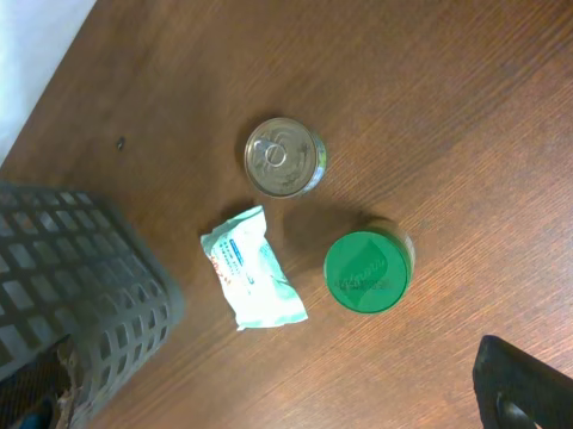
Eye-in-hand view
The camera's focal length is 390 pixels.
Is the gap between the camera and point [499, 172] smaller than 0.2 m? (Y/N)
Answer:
N
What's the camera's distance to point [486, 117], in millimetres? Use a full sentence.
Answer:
The distance from the camera to point [486, 117] is 332 mm.
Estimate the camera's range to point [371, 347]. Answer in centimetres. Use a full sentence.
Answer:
Relative to the camera, point [371, 347] sits at a depth of 38.9 cm.
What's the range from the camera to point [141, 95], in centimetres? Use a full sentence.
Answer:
Point [141, 95] is at a depth of 45.8 cm.
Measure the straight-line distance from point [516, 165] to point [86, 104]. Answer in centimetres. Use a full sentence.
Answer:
Measured in 3D, the distance from point [516, 165] to point [86, 104] is 49.0 cm.
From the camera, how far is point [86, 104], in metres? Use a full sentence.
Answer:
Looking through the camera, point [86, 104] is about 0.491 m away.
